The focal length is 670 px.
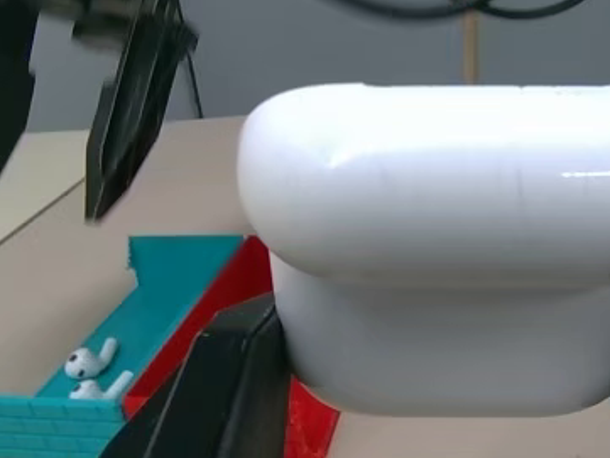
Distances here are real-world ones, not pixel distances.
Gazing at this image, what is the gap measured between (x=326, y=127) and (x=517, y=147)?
1.9 centimetres

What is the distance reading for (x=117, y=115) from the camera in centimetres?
24.5

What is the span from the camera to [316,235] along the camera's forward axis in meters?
0.067

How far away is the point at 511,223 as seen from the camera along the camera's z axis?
2.51 inches

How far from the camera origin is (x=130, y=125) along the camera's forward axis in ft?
0.811

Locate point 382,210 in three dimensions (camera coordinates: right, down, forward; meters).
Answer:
(0.008, -0.002, 0.065)

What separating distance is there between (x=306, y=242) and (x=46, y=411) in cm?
22.1

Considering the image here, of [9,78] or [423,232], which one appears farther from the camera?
[9,78]

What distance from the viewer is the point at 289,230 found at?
0.223 feet

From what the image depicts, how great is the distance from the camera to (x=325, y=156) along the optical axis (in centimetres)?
6.6

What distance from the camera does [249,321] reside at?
8.5 cm

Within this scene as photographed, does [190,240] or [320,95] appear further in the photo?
[190,240]

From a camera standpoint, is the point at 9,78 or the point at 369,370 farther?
the point at 9,78

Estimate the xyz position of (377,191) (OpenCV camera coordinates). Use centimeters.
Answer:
(0.7, -0.4, 6.5)

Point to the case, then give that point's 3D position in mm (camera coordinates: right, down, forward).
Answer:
(485, 259), at (18, 3, 66)

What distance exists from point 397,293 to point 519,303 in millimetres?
15

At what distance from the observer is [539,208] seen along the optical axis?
2.48 inches
